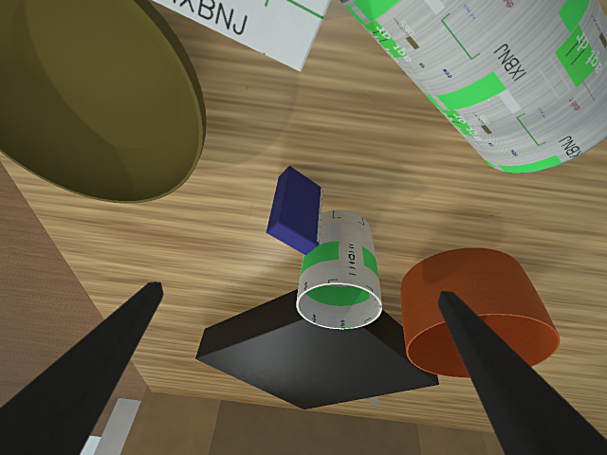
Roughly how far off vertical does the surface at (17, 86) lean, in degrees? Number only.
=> 56
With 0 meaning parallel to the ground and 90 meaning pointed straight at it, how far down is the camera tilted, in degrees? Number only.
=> 45
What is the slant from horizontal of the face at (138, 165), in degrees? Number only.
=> 40
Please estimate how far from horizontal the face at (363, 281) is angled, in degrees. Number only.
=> 90
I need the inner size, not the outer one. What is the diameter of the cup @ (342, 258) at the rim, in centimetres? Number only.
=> 5.6
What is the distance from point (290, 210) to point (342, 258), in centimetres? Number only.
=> 4.9
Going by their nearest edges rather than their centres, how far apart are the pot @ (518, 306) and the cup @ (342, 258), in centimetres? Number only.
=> 4.8
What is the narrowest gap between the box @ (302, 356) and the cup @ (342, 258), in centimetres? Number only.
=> 2.4
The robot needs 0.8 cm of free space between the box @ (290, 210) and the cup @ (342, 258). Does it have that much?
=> Yep.
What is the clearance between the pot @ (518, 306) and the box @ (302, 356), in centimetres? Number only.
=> 2.5
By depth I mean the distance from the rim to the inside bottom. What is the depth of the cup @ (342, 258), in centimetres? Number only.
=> 7.1
